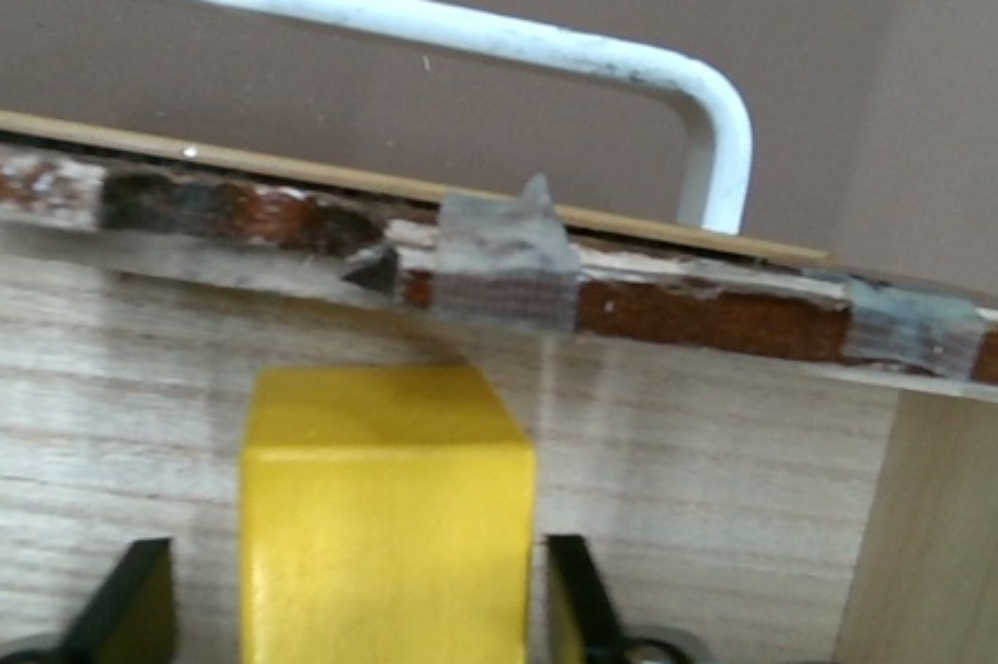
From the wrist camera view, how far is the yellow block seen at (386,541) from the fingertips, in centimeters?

3.2 cm in a straight line.

